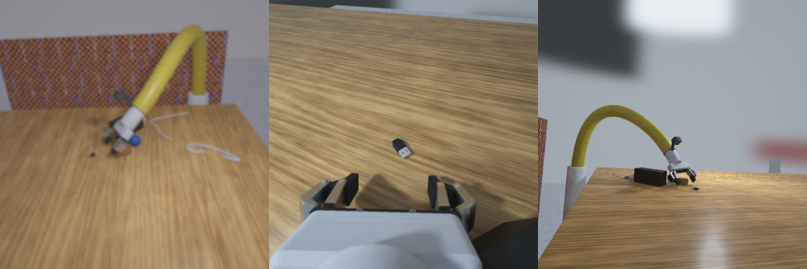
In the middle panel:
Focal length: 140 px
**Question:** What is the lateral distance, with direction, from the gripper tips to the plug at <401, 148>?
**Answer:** It comes to 0.3 inches right.

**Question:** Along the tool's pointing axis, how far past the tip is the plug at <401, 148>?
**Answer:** 1.5 inches in the pointing direction.

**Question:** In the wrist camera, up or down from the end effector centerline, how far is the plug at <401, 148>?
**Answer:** Nudge it 1.1 inches up.

